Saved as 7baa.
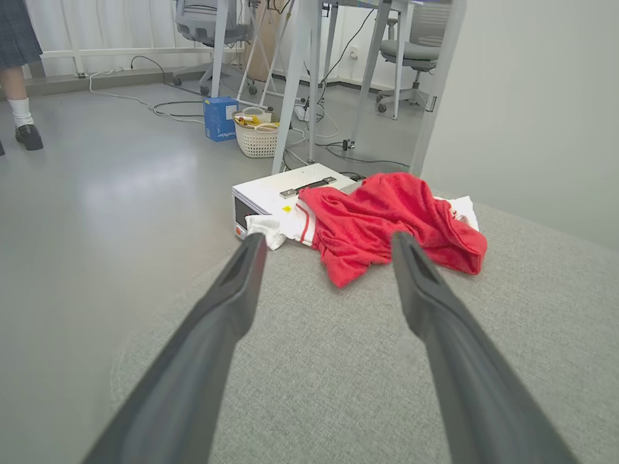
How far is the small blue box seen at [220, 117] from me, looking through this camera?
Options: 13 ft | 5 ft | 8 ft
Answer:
5 ft
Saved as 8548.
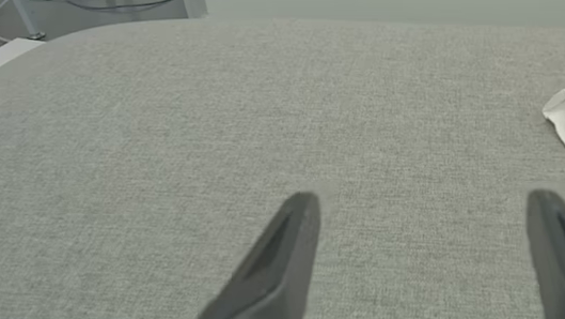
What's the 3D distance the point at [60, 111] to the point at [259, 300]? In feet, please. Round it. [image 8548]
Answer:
1 ft
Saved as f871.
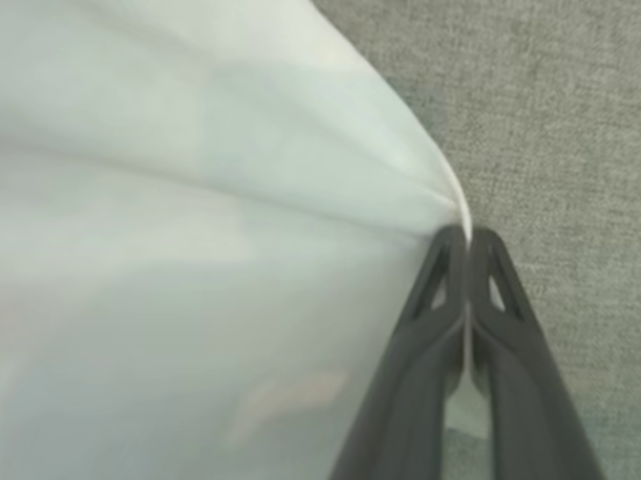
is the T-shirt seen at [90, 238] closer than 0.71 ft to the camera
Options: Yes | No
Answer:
Yes
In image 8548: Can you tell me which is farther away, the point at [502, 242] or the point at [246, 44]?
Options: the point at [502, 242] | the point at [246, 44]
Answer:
the point at [246, 44]
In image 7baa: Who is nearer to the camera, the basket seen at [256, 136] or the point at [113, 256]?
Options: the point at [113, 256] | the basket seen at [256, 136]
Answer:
the point at [113, 256]
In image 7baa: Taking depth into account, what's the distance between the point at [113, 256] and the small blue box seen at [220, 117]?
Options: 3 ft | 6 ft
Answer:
3 ft
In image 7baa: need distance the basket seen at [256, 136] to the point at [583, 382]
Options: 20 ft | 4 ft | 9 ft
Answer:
4 ft
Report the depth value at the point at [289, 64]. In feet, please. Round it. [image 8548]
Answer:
1 ft
